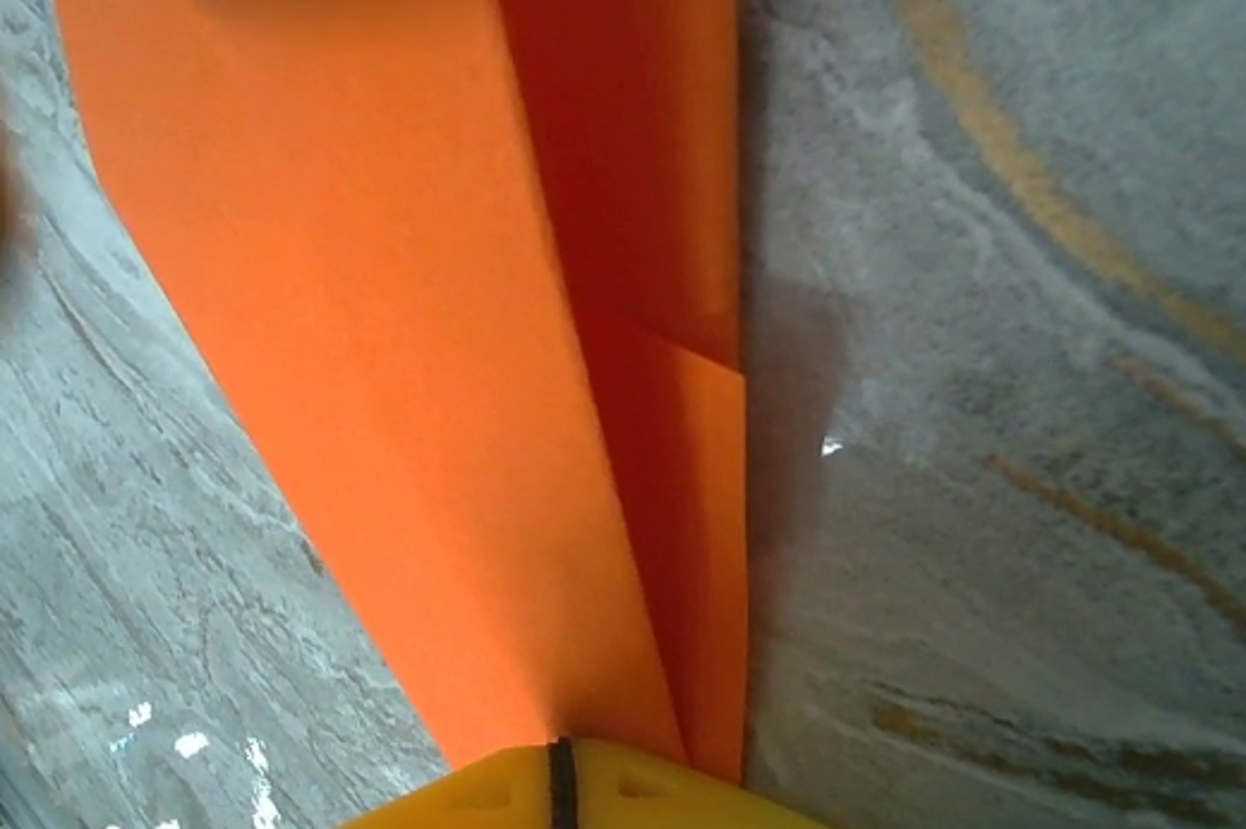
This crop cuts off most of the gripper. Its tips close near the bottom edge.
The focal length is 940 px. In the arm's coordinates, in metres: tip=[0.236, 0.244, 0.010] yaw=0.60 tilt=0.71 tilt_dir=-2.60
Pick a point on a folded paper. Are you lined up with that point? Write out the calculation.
Folded paper: at (389, 293)
Where the gripper would land, going straight down: (585, 777)
Offset right in the image ~ -0.014 m
Offset up in the image ~ 0.051 m
Image right, in the arm's axes = (cos(yaw), sin(yaw)) = (cos(0.60), sin(0.60)) = (0.825, 0.565)
Image up, in the arm's axes = (-sin(yaw), cos(yaw)) = (-0.565, 0.825)
Move = offset right * image right + offset up * image up = -0.014 * (0.825, 0.565) + 0.051 * (-0.565, 0.825) = (-0.040, 0.034) m
New position = tip + move = (0.236, 0.244) + (-0.040, 0.034) = (0.196, 0.278) m
Length of the move = sqrt((-0.040)**2 + 0.034**2) = 0.052 m
Lined up (within 0.02 m)? 0.052 >= 0.02, so no
